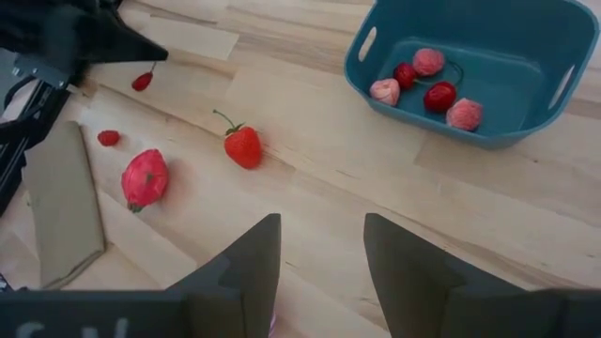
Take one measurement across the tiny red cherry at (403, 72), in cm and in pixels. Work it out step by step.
Actual span ≈ 2.2 cm
Edge pixels: (399, 65), (411, 86)
Span in pixels = √((411 - 399)² + (86 - 65)²) = 24 px
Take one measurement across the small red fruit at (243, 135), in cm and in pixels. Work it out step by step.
Actual span ≈ 3.4 cm
Edge pixels: (224, 142), (256, 132)
Span in pixels = √((256 - 224)² + (142 - 132)²) = 34 px
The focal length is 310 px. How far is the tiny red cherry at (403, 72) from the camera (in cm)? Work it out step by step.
Depth = focal length × actual span / span in pixels = 310 × 2.2 / 24 = 28.4 cm
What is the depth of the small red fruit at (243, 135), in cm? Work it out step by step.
Depth = focal length × actual span / span in pixels = 310 × 3.4 / 34 = 31.0 cm
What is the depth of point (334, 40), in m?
0.340
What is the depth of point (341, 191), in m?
0.290
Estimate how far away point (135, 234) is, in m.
0.382
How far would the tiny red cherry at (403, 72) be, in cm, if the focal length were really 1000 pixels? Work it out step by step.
Depth = focal length × actual span / span in pixels = 1000 × 2.2 / 24 = 91.7 cm
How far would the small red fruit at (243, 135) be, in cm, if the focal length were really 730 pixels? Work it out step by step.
Depth = focal length × actual span / span in pixels = 730 × 3.4 / 34 = 73.0 cm
